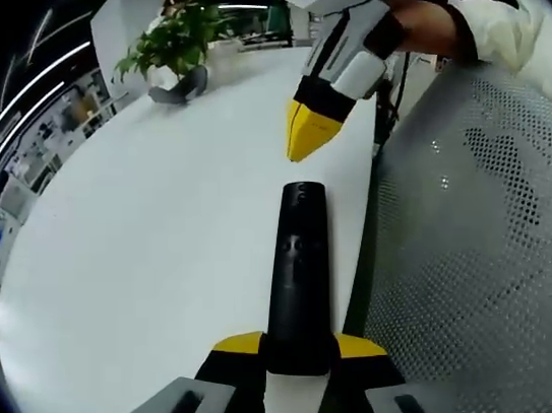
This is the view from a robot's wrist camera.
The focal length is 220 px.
From the camera, how far is pixel (x=222, y=234)?
18 centimeters

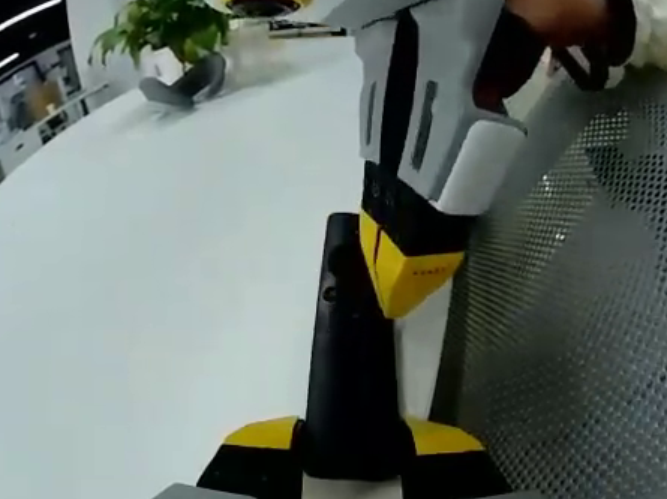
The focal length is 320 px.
From the camera, how far is pixel (x=329, y=9)?
8 centimeters

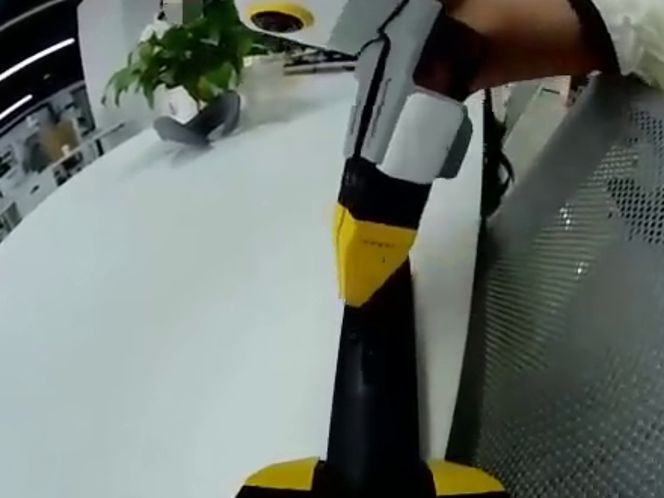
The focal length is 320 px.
From the camera, how far is pixel (x=367, y=106)?
13 centimeters

